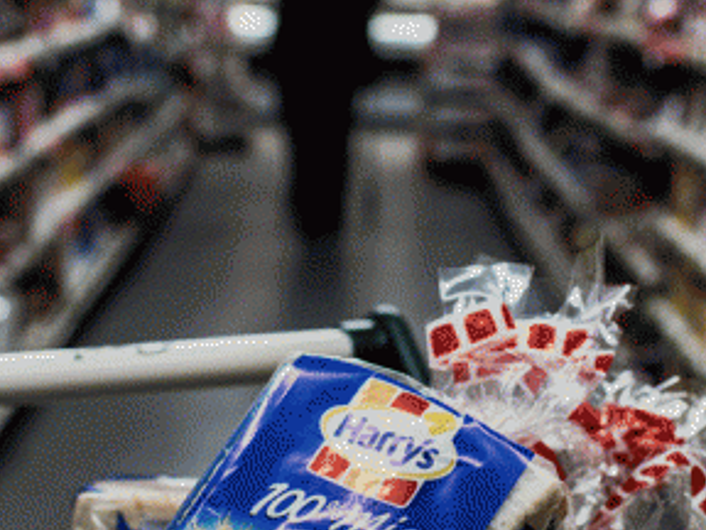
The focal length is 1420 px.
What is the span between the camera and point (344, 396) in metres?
0.91

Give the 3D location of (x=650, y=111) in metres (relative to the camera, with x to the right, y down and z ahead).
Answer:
(1.20, -0.62, 5.75)

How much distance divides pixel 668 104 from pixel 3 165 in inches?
98.5

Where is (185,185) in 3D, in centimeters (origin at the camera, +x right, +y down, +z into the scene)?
(-109, -52, 926)

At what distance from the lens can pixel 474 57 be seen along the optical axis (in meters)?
9.87

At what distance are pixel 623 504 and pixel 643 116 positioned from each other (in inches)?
193

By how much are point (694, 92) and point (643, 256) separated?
2.24 feet

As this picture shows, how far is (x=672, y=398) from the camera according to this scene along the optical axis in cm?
108

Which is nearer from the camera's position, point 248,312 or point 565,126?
point 248,312

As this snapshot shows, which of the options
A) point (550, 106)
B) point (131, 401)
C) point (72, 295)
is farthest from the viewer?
point (550, 106)

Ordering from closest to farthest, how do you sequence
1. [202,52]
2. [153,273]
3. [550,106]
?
[153,273]
[550,106]
[202,52]

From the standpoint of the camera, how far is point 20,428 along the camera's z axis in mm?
4612

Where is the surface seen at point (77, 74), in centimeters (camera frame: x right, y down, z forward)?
(-129, -89, 670)

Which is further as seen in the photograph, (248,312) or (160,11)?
(160,11)

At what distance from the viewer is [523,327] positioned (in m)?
1.03

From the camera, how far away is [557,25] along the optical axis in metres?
7.66

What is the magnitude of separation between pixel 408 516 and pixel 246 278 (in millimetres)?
5928

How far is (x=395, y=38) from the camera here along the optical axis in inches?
518

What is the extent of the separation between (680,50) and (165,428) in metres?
2.12

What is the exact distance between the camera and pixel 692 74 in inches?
211

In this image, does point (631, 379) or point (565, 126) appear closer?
point (631, 379)

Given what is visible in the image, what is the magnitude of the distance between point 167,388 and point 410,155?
388 inches

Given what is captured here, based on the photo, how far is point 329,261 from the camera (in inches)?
279
